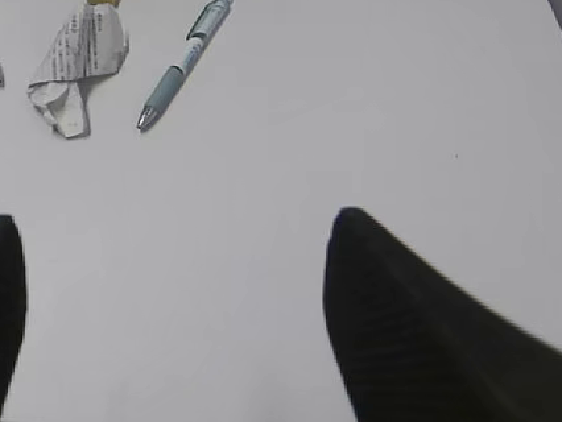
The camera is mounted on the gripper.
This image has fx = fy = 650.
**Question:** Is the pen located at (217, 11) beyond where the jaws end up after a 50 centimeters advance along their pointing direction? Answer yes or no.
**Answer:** no

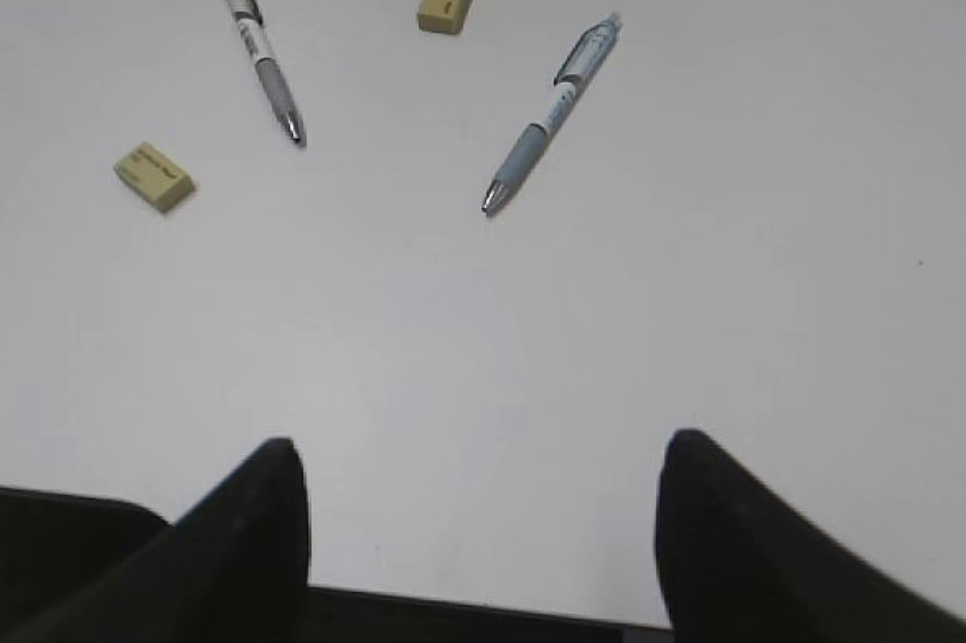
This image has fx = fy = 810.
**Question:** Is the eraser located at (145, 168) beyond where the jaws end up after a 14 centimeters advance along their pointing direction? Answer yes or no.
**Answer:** yes

